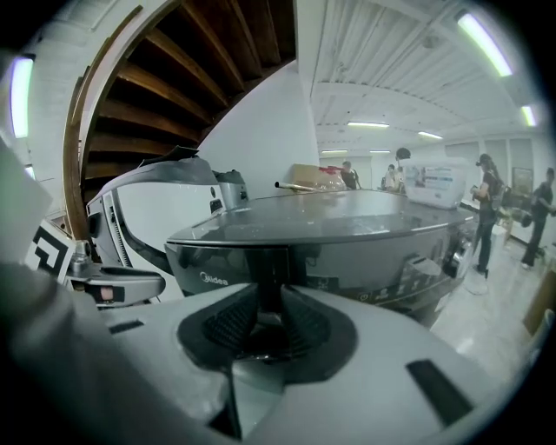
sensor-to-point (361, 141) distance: 3.472 meters.
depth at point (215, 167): 1.422 meters.
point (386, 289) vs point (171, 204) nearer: Point (386, 289).
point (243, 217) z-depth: 0.236 meters.
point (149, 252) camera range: 0.351 meters.
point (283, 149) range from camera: 1.401 meters.
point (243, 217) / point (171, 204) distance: 0.301 meters.
